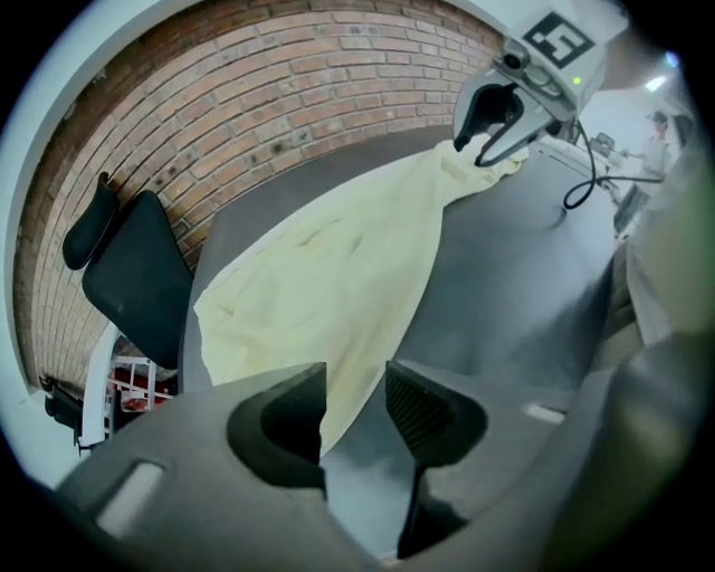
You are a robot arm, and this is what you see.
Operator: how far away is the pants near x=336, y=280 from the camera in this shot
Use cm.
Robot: Approximately 17.5 centimeters.
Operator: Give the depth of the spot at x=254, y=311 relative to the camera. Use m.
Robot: Approximately 0.178 meters.
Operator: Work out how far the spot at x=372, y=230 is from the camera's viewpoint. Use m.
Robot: Approximately 0.208 meters.
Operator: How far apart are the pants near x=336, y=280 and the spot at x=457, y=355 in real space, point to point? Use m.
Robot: Approximately 0.131 meters.
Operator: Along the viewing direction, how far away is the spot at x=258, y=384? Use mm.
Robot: Approximately 57 millimeters.
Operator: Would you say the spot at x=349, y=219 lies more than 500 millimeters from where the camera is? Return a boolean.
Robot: False
